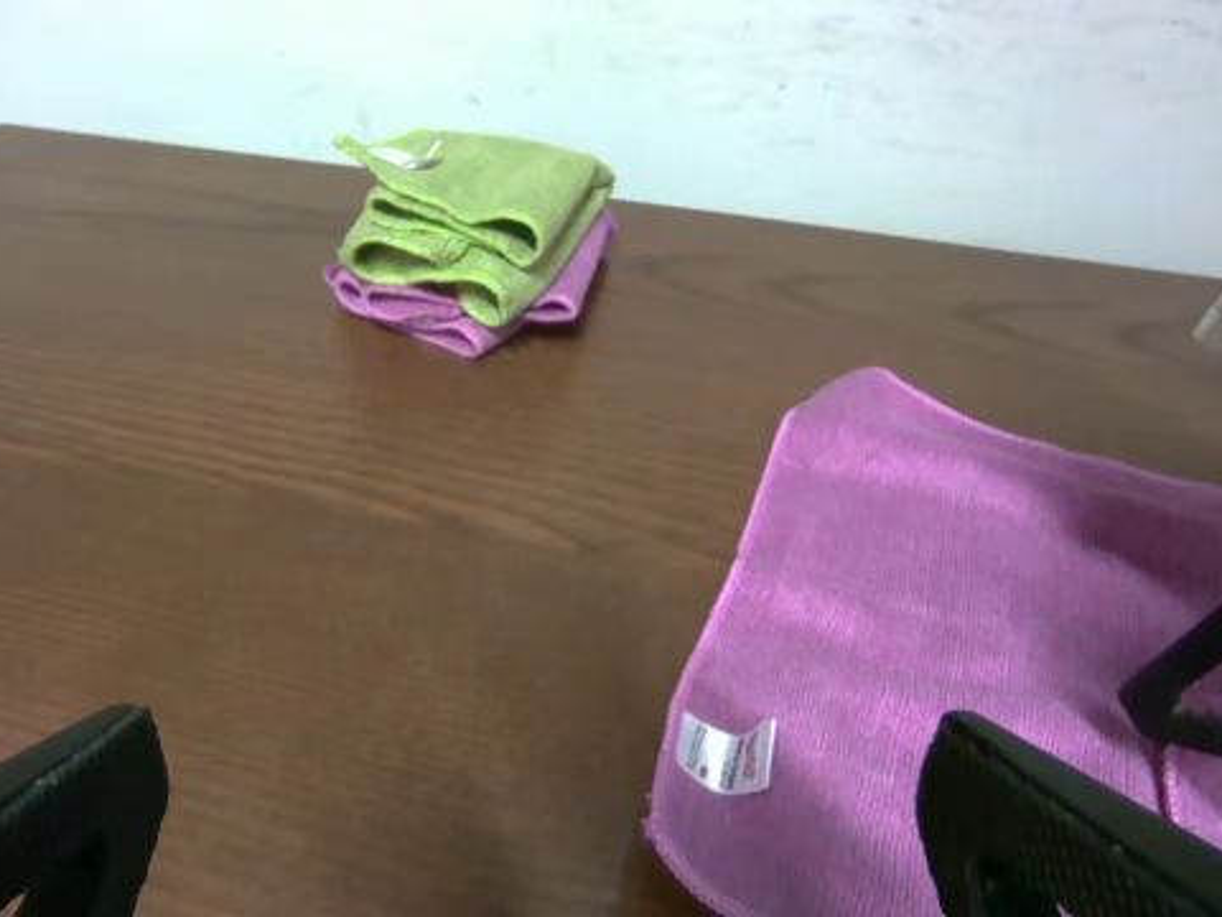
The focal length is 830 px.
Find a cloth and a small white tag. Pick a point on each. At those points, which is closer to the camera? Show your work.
Cloth: at (973, 569), depth ≈ 33.2 cm
Small white tag: at (724, 760), depth ≈ 26.3 cm
Depths: 26.3 < 33.2
Answer: small white tag
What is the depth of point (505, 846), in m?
0.239
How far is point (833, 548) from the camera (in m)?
0.337
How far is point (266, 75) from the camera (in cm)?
63.1
